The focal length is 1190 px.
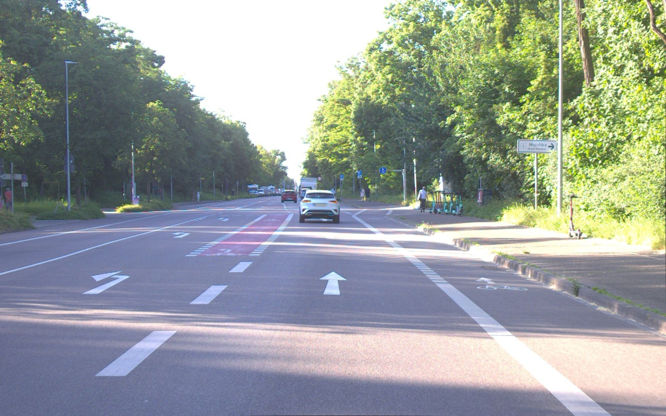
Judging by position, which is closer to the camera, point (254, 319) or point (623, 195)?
point (254, 319)

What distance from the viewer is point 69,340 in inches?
471

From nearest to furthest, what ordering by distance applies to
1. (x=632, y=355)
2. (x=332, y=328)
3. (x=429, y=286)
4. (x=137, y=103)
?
1. (x=632, y=355)
2. (x=332, y=328)
3. (x=429, y=286)
4. (x=137, y=103)

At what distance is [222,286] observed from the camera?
18.3 m

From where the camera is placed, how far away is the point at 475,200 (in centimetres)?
6352

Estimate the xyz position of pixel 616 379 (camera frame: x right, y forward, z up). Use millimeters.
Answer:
(2359, 9804, -1444)

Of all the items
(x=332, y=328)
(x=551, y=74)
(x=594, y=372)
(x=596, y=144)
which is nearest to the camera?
(x=594, y=372)

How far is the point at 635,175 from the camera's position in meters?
33.2

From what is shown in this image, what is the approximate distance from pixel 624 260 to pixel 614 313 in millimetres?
8003

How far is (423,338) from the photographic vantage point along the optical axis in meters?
12.4

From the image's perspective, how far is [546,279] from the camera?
2155cm

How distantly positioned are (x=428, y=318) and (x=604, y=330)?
6.94 ft

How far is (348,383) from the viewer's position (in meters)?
9.48

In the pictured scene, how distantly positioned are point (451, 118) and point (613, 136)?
3136 centimetres

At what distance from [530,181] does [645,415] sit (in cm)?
4368

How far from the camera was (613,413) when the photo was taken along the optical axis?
327 inches

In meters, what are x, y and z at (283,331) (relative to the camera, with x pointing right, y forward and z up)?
(-0.51, 12.75, -1.36)

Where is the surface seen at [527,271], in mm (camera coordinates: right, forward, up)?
(3936, 23758, -1348)

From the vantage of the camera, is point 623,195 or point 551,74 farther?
point 551,74

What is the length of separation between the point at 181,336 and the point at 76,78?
2192 inches

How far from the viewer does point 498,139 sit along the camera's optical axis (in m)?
51.6

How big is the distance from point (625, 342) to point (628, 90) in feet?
92.2
